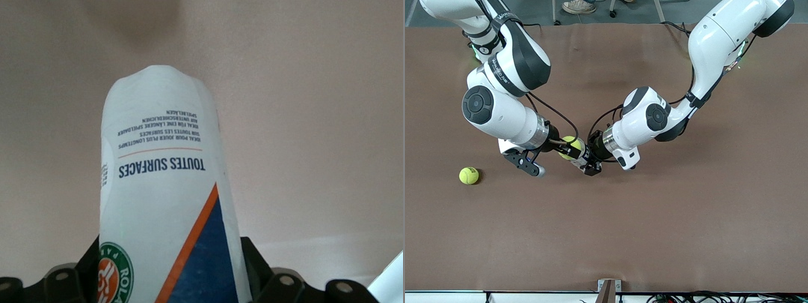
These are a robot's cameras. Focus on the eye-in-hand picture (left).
[request] Please give distance of the spot at 220,21 from the white-and-blue ball can near 162,210.
a: 3.6 inches
b: 7.0 inches
[reply] b
[request] In this image, which is closer: the white-and-blue ball can near 162,210 or the spot at 170,32?
a: the white-and-blue ball can near 162,210
b: the spot at 170,32
[reply] a
[request] Tell me how far into the scene the spot at 343,266 sits, measured from the camera.
a: 16.6 inches
b: 25.7 inches
c: 10.7 inches
d: 39.8 inches
[reply] b
[request] For this image, is the camera closer to the spot at 19,223 or not, when compared with the spot at 220,21?
a: Yes
b: No
[reply] b
[request] Tell me which of the spot at 216,278 and the spot at 326,170 is more distant from the lens.
a: the spot at 326,170
b: the spot at 216,278
[reply] a
